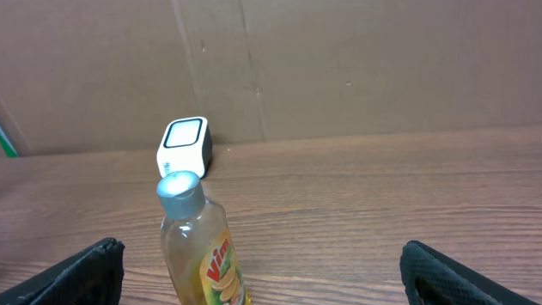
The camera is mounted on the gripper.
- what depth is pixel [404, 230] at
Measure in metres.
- 0.343 m
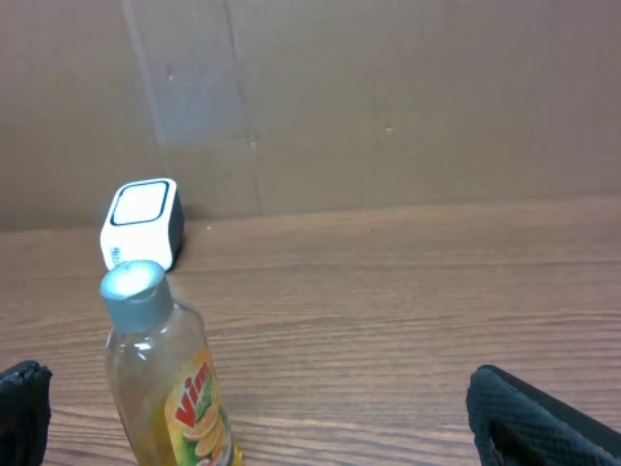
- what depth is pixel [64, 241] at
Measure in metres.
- 0.656 m
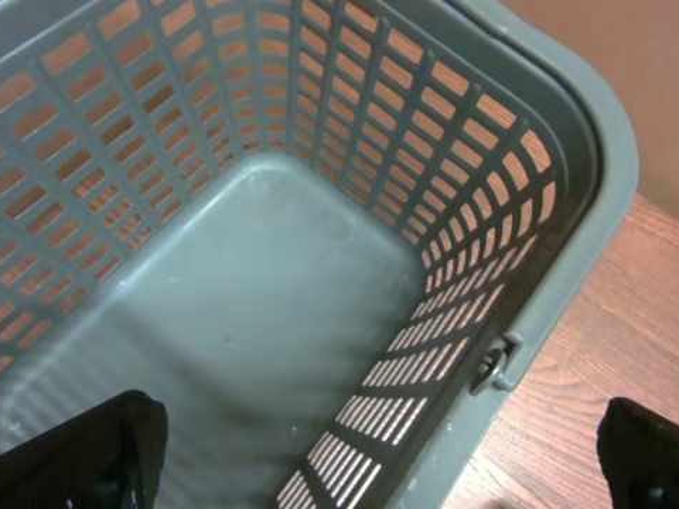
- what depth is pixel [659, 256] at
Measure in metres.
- 0.518 m
